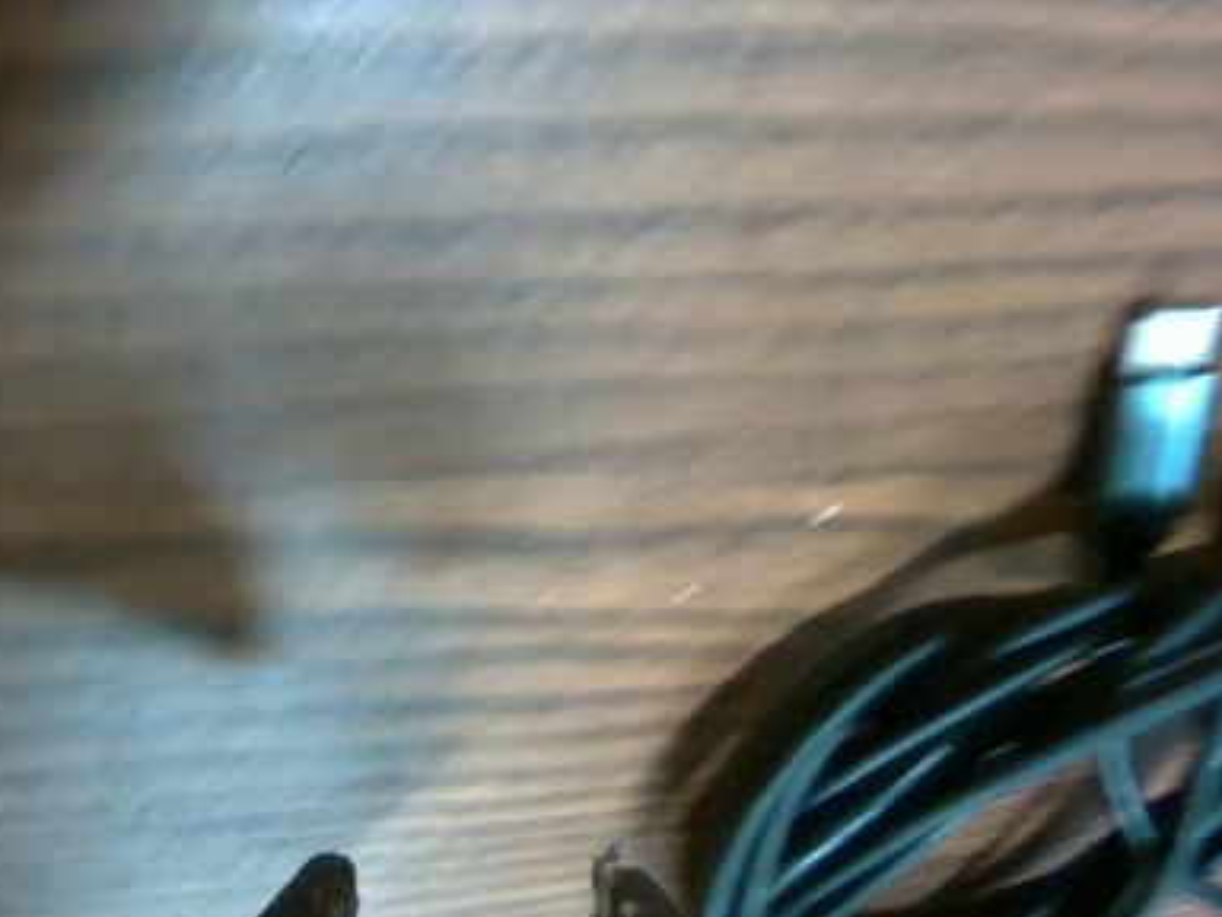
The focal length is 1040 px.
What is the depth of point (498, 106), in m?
0.087
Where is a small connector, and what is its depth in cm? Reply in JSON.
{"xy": [1163, 383], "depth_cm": 12.6}
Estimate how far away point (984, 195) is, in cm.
10.9
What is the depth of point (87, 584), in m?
0.096
